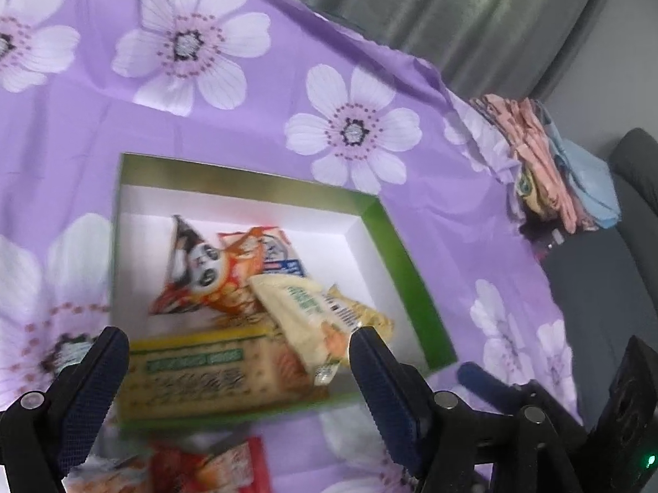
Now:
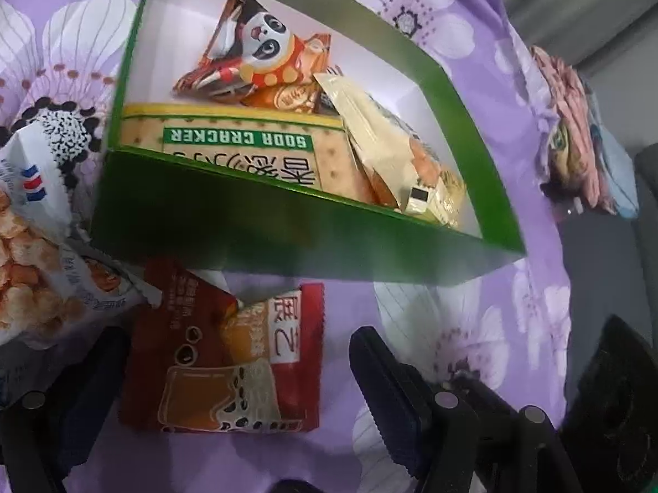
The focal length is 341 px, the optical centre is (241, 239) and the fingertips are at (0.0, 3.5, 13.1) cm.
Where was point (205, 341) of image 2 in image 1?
[188, 482]
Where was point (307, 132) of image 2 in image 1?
[239, 345]
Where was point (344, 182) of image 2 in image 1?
[266, 377]
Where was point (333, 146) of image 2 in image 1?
[258, 351]
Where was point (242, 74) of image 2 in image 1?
[193, 299]
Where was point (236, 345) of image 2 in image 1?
[208, 480]
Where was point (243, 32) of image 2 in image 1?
[189, 260]
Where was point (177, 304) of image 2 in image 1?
[169, 466]
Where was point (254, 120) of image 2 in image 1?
[203, 345]
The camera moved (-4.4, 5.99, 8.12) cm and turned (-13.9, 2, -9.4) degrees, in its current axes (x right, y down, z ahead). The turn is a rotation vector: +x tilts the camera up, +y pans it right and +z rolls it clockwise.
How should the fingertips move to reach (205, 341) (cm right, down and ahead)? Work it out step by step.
In image 1: (188, 482)
Lens distortion: too large to triangulate
Estimated depth ≈ 11.0 cm
Right of the camera = (x - centre x) · depth / focal length = (205 - 241) · 11.0 / 341 = -1.2 cm
Down from the camera = (y - centre y) · depth / focal length = (341 - 239) · 11.0 / 341 = 3.3 cm
From the fingertips = (right, down, depth) - fingertips = (-1.2, 3.3, 11.0) - (0.0, 3.5, 13.1) = (-1.2, -0.2, -2.1) cm
Would closing now pinch that exact spot? yes
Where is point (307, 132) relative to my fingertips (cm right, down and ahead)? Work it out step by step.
In image 1: (239, 345)
Lens distortion: too large to triangulate
Estimated depth ≈ 13.9 cm
Right of the camera ≈ 2.8 cm
Down from the camera ≈ -4.6 cm
From the fingertips = (right, down, depth) - fingertips = (2.8, -4.6, 13.9) - (0.0, 3.5, 13.1) = (2.8, -8.1, 0.8) cm
Would closing now pinch that exact spot? no
